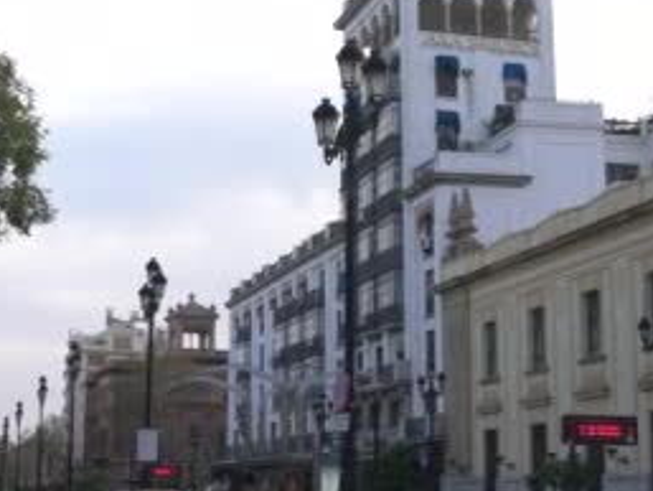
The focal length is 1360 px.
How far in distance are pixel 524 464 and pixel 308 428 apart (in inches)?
1086

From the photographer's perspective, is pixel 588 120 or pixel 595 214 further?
pixel 588 120

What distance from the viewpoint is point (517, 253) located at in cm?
5137

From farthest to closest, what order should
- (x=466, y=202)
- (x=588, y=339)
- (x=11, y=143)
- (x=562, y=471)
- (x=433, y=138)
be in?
(x=433, y=138), (x=466, y=202), (x=588, y=339), (x=562, y=471), (x=11, y=143)

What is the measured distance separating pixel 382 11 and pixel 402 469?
31616 millimetres

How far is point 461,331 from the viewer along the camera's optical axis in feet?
185

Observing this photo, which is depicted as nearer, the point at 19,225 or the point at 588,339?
the point at 19,225

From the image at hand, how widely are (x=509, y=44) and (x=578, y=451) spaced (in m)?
34.3

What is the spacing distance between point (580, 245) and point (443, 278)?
1111 centimetres

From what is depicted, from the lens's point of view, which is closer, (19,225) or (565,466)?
(19,225)

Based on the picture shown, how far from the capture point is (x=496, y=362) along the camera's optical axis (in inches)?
2106

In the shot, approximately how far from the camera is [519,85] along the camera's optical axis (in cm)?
7206

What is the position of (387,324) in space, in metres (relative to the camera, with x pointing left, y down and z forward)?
(-2.93, 3.84, 66.62)

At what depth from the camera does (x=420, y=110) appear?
68921mm

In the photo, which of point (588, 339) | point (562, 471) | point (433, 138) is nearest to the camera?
point (562, 471)

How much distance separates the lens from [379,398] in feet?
220

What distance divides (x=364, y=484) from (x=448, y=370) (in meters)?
8.78

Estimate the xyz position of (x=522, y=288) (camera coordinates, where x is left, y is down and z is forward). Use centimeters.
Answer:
(-721, 161, 5139)

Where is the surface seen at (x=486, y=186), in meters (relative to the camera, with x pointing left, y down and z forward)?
(-7.29, -2.67, 63.56)

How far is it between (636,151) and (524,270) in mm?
20822

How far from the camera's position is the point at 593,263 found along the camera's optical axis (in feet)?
154

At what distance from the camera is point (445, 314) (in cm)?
5783

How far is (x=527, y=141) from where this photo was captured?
64.6m
